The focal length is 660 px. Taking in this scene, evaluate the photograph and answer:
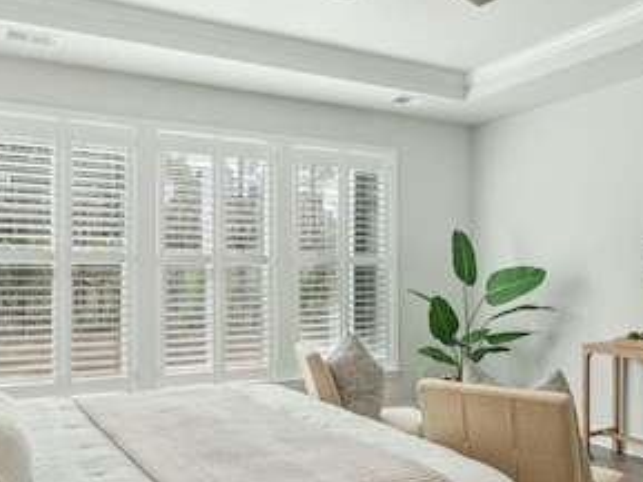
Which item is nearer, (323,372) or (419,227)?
(323,372)

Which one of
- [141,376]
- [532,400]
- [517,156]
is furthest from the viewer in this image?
[517,156]

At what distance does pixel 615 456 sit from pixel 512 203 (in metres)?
2.26

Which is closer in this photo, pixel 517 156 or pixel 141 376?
pixel 141 376

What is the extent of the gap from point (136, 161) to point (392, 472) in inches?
132

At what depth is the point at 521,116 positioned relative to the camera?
222 inches

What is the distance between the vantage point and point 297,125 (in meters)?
5.33

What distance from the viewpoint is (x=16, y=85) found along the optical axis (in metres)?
4.45

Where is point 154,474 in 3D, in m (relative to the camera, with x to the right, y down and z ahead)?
(-0.53, 0.75, 2.09)

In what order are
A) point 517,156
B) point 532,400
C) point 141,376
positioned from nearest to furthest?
point 532,400, point 141,376, point 517,156

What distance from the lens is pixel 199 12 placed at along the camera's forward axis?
410cm

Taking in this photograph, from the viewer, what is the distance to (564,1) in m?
3.81

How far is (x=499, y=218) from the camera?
5.86m

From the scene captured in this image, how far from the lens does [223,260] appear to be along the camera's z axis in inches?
196

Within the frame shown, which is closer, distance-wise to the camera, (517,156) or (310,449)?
(310,449)

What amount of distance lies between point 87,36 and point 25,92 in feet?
2.54

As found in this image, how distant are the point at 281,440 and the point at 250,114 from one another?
3.21 metres

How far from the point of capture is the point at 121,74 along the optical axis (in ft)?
15.6

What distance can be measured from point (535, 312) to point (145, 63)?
3575 millimetres

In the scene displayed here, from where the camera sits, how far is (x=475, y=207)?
614 centimetres

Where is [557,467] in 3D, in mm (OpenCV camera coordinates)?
(815, 785, 2177)

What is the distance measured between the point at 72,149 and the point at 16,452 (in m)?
2.99
